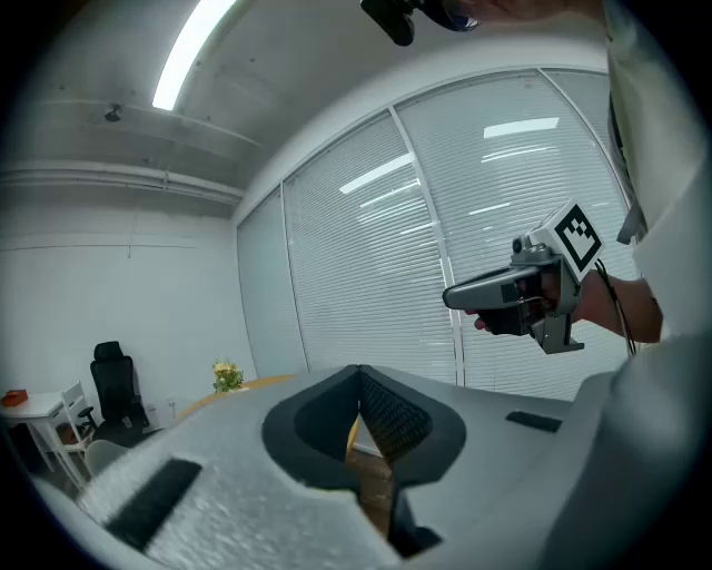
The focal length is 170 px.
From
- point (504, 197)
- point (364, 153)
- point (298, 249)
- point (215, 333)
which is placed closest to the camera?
point (504, 197)

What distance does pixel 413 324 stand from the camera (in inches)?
33.94

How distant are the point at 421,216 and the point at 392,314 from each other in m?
0.558

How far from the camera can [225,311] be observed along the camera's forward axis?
1839 millimetres

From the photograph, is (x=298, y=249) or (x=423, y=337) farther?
(x=298, y=249)

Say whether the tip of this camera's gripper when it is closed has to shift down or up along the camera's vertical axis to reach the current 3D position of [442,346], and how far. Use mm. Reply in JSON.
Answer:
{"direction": "down", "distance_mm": 277}

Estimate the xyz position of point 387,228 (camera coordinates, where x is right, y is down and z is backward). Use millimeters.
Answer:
(174, -311, -923)

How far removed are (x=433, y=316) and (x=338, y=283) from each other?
2.023ft

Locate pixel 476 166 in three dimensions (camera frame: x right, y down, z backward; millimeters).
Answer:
(614, -601, -650)

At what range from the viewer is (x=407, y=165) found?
838mm

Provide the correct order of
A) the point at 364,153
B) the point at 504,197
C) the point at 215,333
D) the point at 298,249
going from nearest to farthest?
the point at 504,197 < the point at 364,153 < the point at 298,249 < the point at 215,333

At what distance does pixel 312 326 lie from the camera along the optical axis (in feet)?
4.095

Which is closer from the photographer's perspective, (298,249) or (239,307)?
(298,249)

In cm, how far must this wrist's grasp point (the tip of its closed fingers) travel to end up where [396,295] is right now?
82.5

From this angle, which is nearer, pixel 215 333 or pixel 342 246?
pixel 342 246

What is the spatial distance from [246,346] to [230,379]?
1711 millimetres

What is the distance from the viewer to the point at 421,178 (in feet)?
2.634

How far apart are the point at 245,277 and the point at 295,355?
1224 mm

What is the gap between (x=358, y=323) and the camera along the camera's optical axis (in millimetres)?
1034

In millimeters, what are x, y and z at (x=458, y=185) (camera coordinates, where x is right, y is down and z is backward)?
(520, -501, -710)

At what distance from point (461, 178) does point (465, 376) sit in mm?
1030

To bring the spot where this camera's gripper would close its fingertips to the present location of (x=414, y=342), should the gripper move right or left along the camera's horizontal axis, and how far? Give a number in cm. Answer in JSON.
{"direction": "right", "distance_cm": 30.4}

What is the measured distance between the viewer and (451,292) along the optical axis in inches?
7.22

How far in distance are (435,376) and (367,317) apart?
0.515m

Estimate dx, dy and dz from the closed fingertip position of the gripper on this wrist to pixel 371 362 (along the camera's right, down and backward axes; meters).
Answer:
(0.079, 0.445, -0.884)

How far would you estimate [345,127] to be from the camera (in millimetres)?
1011

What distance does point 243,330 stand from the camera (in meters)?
1.926
